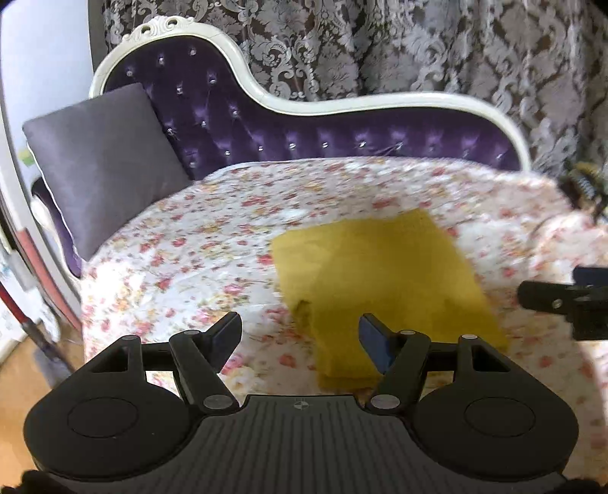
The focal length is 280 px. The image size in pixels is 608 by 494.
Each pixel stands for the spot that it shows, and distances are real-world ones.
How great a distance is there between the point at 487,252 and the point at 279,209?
346 mm

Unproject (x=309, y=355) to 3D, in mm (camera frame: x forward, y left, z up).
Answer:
(230, -8, -88)

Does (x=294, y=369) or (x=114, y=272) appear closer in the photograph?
(x=294, y=369)

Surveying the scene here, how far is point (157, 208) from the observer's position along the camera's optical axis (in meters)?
0.567

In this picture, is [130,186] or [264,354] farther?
[130,186]

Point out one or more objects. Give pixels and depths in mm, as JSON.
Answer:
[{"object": "floral sheet", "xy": [197, 243], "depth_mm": 416}, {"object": "grey cushion", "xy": [103, 160], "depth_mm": 469}, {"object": "folded mustard-yellow garment", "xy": [383, 274], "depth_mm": 282}, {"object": "purple tufted chaise", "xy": [342, 133], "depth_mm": 685}]

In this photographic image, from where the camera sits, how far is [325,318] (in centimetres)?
23.1

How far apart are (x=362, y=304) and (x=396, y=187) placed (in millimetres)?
369

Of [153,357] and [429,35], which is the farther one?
[429,35]

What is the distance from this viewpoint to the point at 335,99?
0.684m

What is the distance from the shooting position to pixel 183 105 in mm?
675

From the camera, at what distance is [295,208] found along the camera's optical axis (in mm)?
485

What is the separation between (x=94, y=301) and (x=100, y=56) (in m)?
0.771

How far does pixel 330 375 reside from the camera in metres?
0.193

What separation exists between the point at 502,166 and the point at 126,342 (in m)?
0.823

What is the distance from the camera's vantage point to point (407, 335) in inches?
3.88

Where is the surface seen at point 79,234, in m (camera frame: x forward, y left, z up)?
(0.438, 0.441, 0.037)

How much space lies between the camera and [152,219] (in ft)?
1.731
